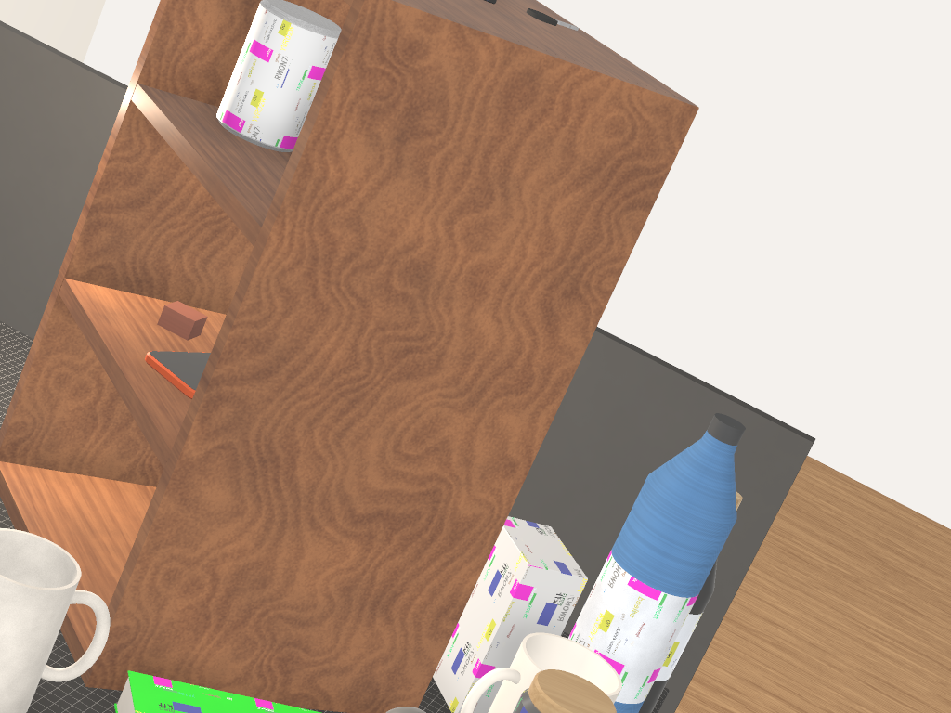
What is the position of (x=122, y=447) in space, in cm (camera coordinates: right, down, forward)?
(-32.6, 8.4, 173.3)

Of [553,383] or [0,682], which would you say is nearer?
[0,682]

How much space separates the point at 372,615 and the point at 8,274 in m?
0.91

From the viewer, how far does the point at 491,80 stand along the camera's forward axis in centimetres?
134.3

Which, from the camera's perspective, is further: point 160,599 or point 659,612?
point 659,612

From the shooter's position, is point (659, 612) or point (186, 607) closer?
point (186, 607)

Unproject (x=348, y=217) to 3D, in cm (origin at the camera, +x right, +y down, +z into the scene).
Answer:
(-9.1, -9.9, 134.3)

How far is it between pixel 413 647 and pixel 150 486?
34.9 centimetres

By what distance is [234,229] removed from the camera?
1.68m

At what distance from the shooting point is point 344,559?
148.3 cm

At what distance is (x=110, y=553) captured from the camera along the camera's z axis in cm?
161.0

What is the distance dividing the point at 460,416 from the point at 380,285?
0.14m

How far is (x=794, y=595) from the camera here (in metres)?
4.79

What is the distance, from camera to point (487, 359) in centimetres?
145.5

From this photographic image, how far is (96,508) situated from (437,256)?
18.56 inches

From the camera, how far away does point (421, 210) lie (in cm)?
136.7

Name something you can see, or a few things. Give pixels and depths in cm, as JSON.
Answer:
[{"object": "can", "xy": [278, 74], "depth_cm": 152.8}, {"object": "key", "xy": [548, 19], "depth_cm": 153.1}]

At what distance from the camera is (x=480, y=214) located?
1.39 metres
